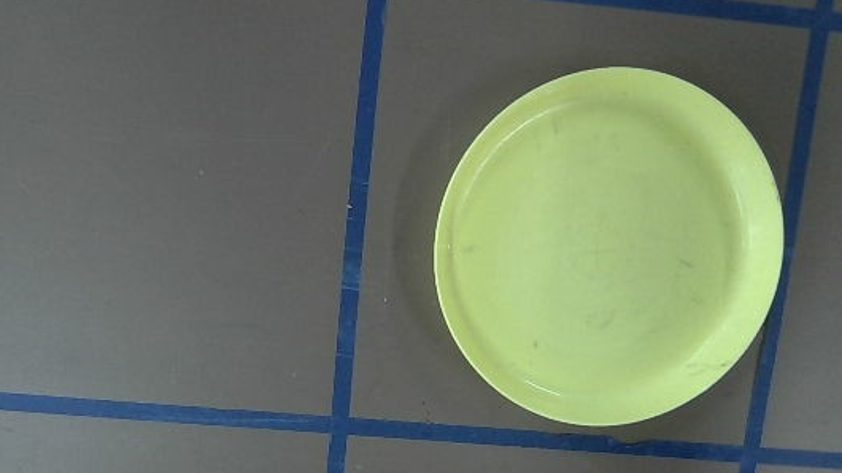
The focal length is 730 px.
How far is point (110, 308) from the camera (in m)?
0.39
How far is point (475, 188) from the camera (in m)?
0.38
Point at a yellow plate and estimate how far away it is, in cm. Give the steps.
Location: (607, 254)
Edges: (608, 69), (608, 424)
Span in pixels = 424 - 69 = 355 px
Real span ≈ 18.5 cm
Depth = focal length * real span / span in pixels = 730 * 18.5 / 355 = 38.0 cm
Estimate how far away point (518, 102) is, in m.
0.37
